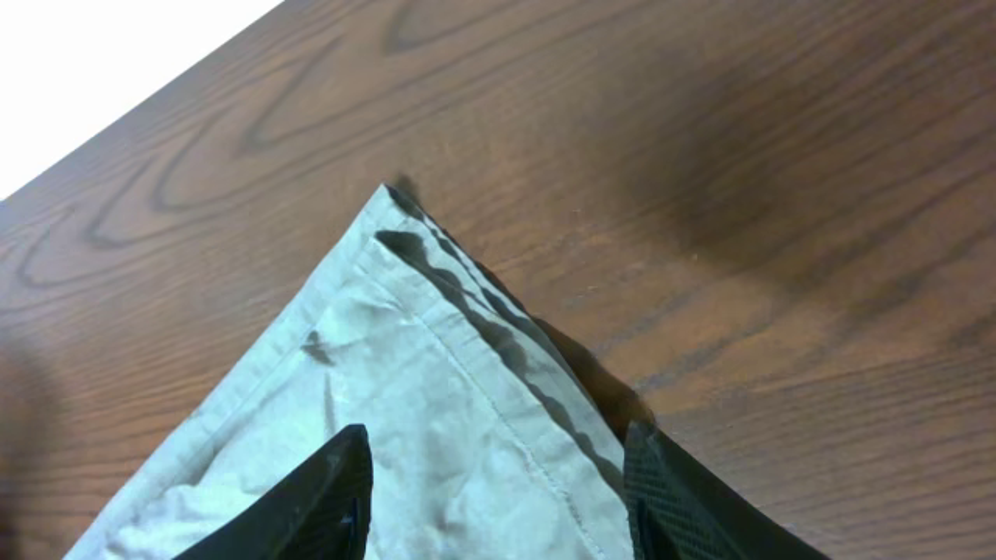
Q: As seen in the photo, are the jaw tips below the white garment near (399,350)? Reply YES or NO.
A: YES
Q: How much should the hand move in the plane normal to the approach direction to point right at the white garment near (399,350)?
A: 0.052 m to the left; 0.078 m down
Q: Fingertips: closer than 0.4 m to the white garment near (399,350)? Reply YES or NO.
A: YES
